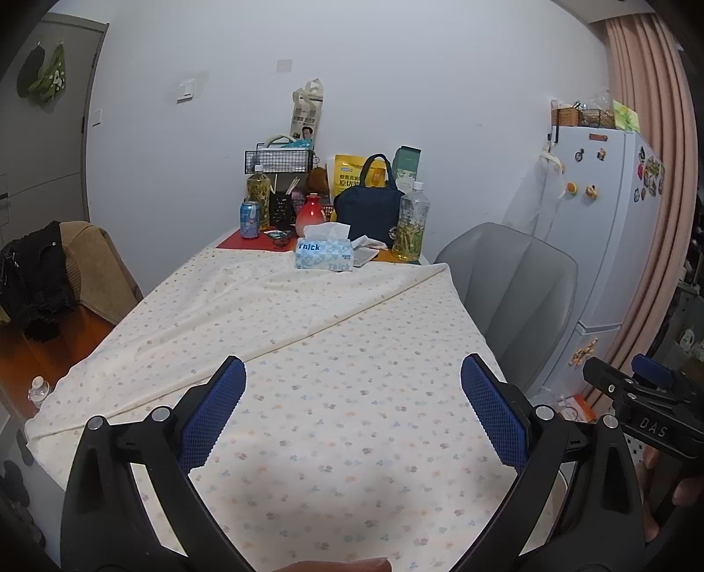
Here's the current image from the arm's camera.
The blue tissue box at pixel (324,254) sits 62 centimetres from the camera.
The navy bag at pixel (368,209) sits 81 centimetres from the camera.
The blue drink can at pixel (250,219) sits 79 centimetres from the camera.
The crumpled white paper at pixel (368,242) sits 83 centimetres from the camera.
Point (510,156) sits 104 centimetres from the camera.
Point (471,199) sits 114 centimetres from the camera.
